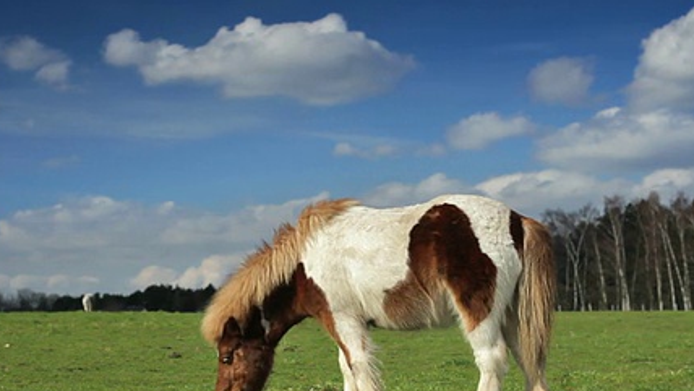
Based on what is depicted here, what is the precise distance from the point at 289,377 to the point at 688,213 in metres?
60.1

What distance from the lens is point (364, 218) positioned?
12011mm

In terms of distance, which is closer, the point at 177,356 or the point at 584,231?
the point at 177,356

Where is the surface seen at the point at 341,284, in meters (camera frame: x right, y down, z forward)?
(-0.07, 1.14, 11.72)

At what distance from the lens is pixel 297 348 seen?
2896 centimetres

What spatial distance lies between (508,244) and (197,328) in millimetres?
25855

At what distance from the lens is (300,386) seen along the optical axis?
1816cm

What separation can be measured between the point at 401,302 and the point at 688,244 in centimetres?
6924

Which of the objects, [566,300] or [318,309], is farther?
[566,300]

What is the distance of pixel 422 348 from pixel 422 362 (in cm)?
453

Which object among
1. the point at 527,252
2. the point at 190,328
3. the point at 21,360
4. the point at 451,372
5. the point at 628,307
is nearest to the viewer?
the point at 527,252

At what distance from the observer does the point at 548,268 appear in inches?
454

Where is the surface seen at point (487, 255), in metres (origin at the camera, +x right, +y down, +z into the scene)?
(1.67, 0.72, 11.08)

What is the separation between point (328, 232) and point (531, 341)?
2.90 m

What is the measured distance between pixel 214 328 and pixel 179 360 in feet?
43.8

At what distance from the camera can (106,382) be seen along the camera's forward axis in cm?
2041

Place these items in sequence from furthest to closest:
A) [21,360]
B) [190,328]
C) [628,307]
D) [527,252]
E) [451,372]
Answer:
1. [628,307]
2. [190,328]
3. [21,360]
4. [451,372]
5. [527,252]

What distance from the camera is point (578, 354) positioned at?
26857mm

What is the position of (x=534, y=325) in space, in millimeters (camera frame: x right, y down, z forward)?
(2296, 1597, 11427)

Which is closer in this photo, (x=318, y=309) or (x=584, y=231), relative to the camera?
(x=318, y=309)

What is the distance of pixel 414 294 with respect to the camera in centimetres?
1134

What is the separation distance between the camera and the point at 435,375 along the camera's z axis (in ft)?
67.3

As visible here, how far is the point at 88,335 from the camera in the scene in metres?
32.7
